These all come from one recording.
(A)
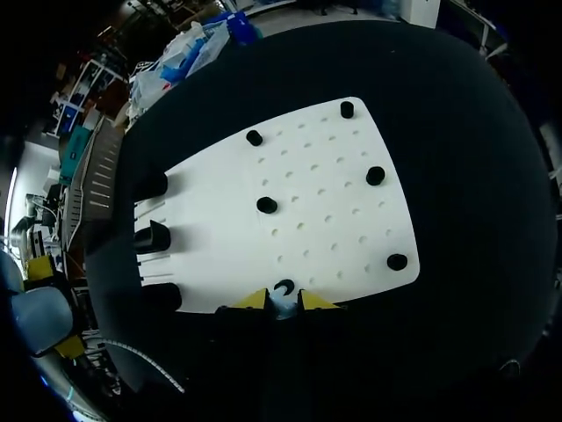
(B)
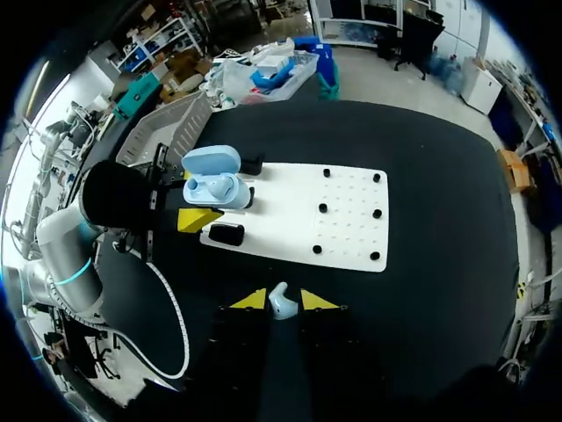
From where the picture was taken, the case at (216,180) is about 116 mm away.
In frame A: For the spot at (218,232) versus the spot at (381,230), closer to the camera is the spot at (381,230).
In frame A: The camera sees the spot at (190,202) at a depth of 164 mm.
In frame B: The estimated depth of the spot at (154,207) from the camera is 169 mm.
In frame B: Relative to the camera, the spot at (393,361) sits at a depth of 178 mm.
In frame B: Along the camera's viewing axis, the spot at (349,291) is 231 mm out.
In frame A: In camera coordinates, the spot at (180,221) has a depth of 167 mm.
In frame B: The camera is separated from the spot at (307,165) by 299 mm.
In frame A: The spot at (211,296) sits 149 mm from the camera.
